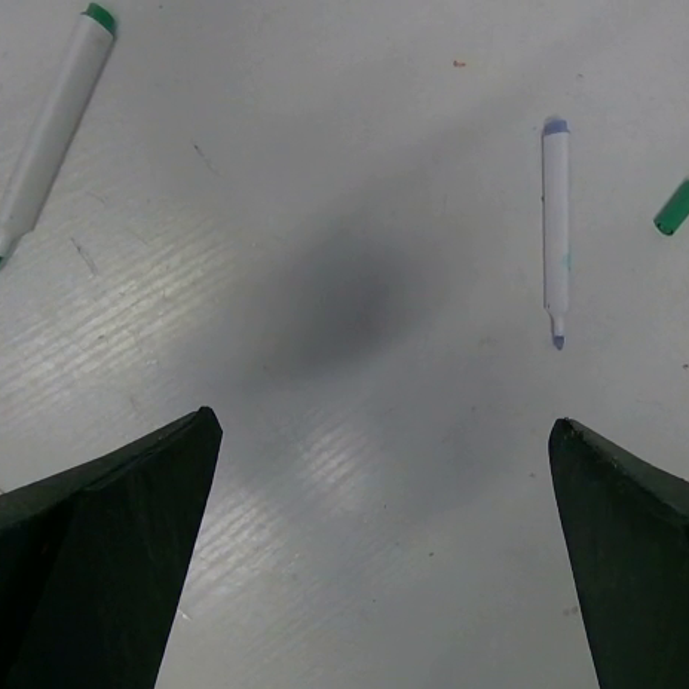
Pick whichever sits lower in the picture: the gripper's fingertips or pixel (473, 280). the gripper's fingertips
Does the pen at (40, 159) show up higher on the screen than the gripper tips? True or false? true
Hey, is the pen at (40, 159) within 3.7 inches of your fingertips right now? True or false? false
